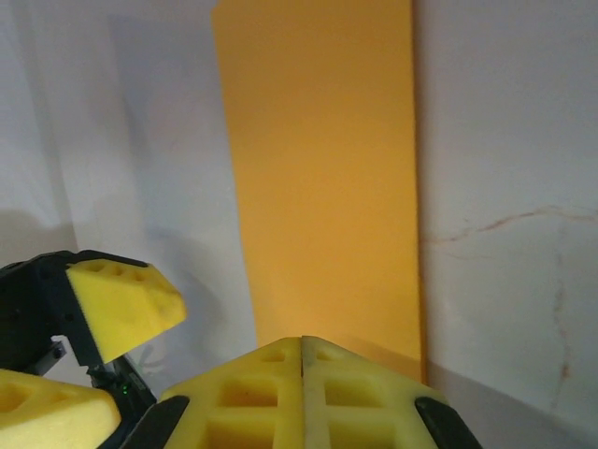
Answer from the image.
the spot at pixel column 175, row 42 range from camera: 187 mm.
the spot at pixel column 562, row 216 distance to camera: 73 mm.
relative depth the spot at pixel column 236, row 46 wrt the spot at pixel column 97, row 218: -291 mm.
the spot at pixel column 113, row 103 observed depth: 290 mm.
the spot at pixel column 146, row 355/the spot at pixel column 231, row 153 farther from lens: The spot at pixel column 146, row 355.
